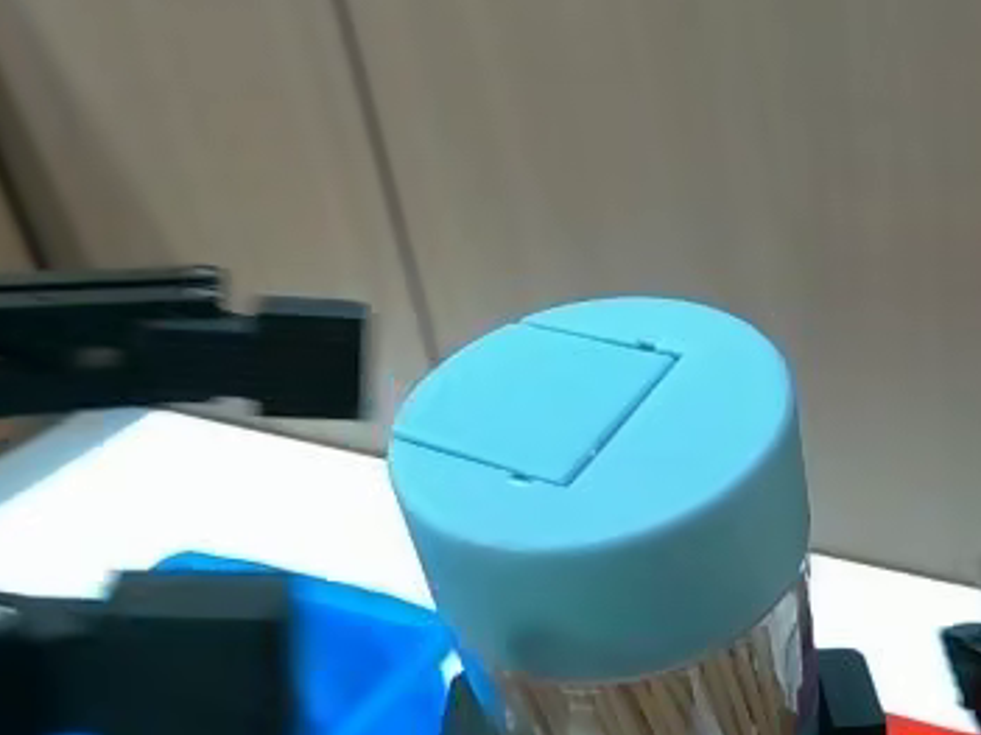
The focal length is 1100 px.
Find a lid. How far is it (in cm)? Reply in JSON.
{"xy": [599, 482], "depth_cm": 11.0}
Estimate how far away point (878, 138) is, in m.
0.451
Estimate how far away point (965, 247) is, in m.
0.454
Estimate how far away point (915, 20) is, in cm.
42.2
